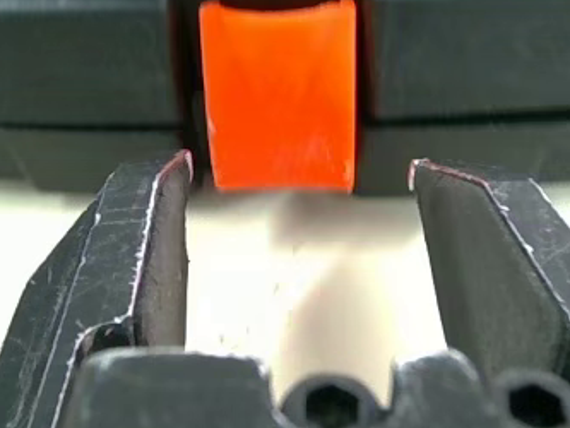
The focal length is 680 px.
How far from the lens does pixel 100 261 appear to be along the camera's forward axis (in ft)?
0.22

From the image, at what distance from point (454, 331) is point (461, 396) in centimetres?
3.8

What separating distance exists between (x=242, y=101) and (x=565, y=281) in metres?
0.07

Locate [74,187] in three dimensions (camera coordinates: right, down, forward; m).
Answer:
(-0.049, -0.006, 0.155)

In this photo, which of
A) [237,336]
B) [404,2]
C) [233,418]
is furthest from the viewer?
[237,336]

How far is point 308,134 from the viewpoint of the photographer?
0.409 ft

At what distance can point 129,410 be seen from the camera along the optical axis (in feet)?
0.18

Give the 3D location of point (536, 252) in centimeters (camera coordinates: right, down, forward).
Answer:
(2.6, 0.4, 7.1)

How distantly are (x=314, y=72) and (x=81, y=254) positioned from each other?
0.06m

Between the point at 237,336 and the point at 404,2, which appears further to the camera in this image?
the point at 237,336

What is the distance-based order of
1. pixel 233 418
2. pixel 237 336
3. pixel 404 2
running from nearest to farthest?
pixel 233 418, pixel 404 2, pixel 237 336

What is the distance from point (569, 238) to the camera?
2.87 inches

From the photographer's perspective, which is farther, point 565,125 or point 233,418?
point 565,125

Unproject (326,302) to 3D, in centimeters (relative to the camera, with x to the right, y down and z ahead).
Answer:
(0.8, 1.8, 14.0)

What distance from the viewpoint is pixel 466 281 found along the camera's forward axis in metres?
0.09

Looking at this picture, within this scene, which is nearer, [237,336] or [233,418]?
[233,418]

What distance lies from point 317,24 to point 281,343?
2.43 inches

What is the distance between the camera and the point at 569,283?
0.07 m

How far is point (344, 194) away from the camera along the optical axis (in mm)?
157

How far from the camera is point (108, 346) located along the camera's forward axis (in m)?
0.06

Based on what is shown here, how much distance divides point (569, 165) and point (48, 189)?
0.12 metres

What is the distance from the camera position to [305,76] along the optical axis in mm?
119
